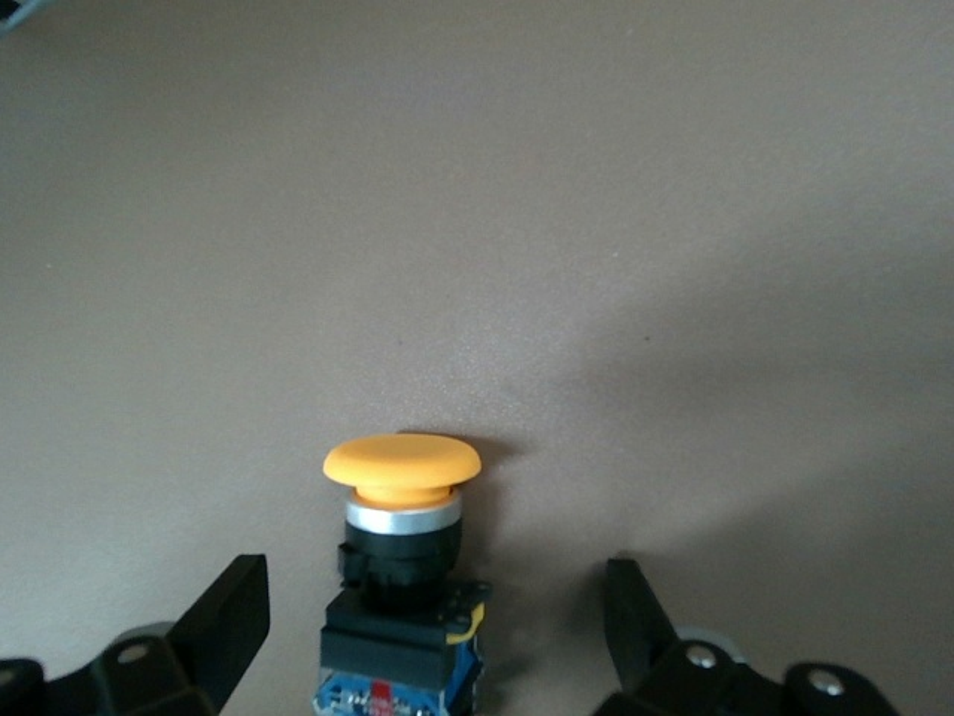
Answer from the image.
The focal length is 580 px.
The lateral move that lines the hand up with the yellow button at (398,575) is 0.9 cm left.
